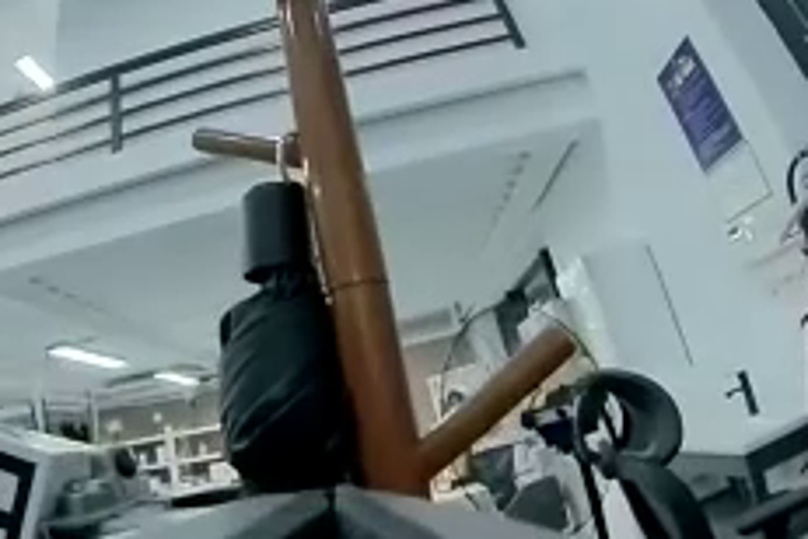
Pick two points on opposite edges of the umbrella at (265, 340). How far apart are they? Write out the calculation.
Physical size ≈ 5.2 cm
Edges: (222, 349), (332, 327)
Size in pixels = √((332 - 222)² + (349 - 327)²) = 112 px
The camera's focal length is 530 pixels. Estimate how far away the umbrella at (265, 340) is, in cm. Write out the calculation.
Distance = focal length · physical size / size in pixels = 530 · 5.2 / 112 = 24.6 cm
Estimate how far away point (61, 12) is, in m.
3.61
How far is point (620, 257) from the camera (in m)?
2.33
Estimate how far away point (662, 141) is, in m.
2.01
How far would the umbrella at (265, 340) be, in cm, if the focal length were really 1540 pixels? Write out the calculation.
Distance = focal length · physical size / size in pixels = 1540 · 5.2 / 112 = 71.5 cm
